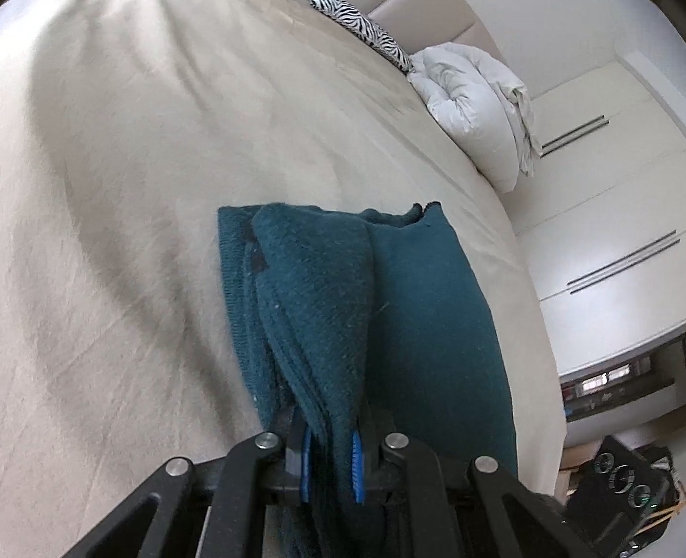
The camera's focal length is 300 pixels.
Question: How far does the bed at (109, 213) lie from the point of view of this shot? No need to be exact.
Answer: I'd estimate 8 cm.

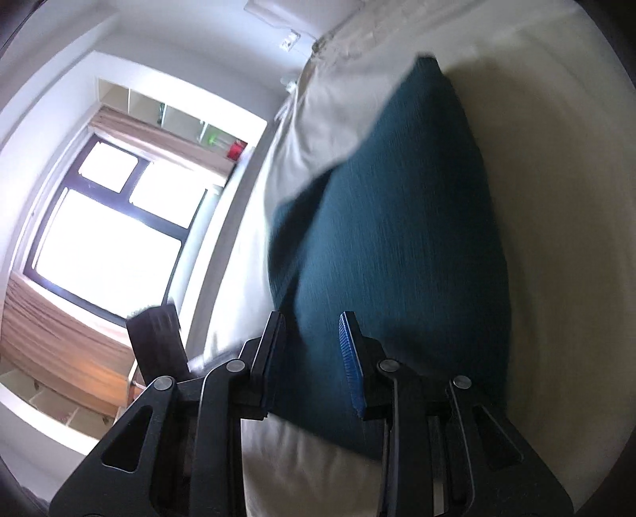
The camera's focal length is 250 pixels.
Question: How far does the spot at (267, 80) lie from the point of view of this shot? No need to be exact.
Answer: I'd estimate 154 cm.

